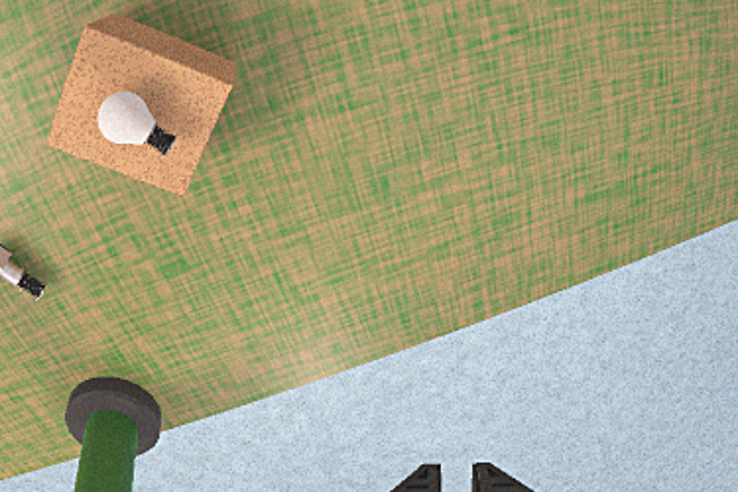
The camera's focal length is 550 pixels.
Along the line the hand is pointing, how far ahead of the fingertips does the bolt at column 10, row 272 lie? Report lengths in centimeters. Answer in JSON.
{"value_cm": 17.7}

Say how far the tool tip is from the box at column 162, row 83. Report lengths in centimeters. Answer in JSON.
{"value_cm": 23.6}

How far are the fingers' ends from the bulb at column 132, row 123? Report lengths in centimeters. Answer in JSON.
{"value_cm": 21.7}

Question for the scene: gripper goes 10 centimeters ahead in its facing direction — is the spot at column 227, row 115 still beyond it? Answer in JSON.
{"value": true}

Gripper-to-bolt at column 10, row 272 alignment offset, please. Report lengths in centimeters. Answer in JSON. Use signs: + is right and up.
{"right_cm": -30.6, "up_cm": 0.5}

lateral delta fingertips to the spot at column 227, row 115
Report lengths in centimeters. Answer in JSON. Count right as positive.
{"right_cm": -13.8}

vertical offset of the spot at column 227, row 115 from the tool axis in the gripper frame? Report lengths in centimeters. Answer in JSON. Count up as positive.
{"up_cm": 9.9}

